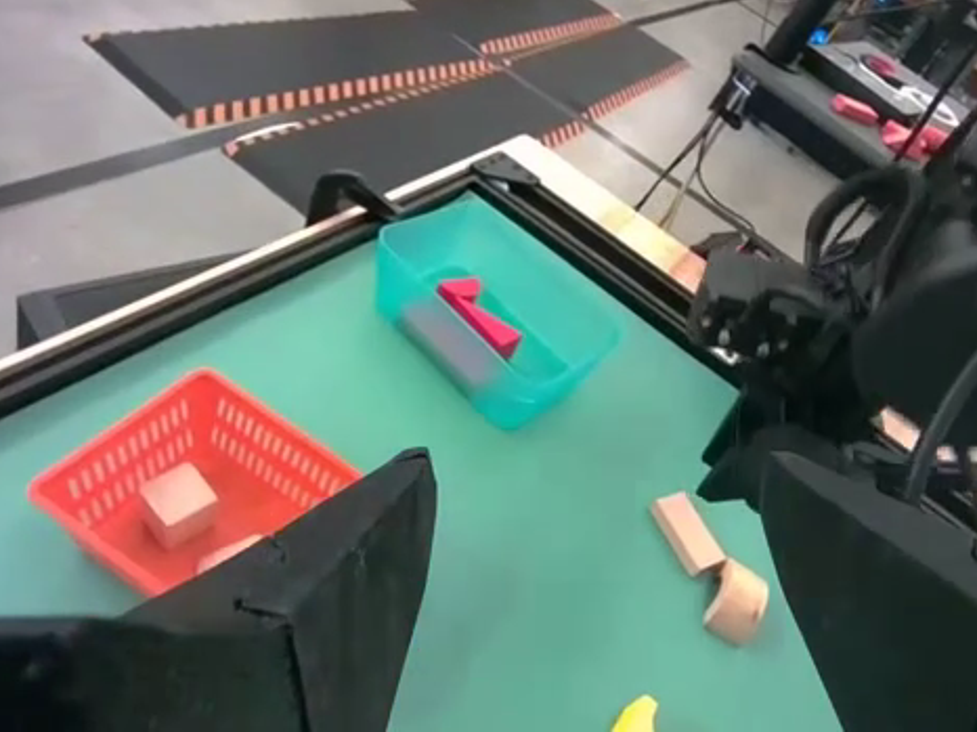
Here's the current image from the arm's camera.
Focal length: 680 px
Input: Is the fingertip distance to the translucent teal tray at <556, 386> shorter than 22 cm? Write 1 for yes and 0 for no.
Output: 0
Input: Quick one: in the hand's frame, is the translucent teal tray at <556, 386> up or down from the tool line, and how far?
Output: down by 13.9 cm
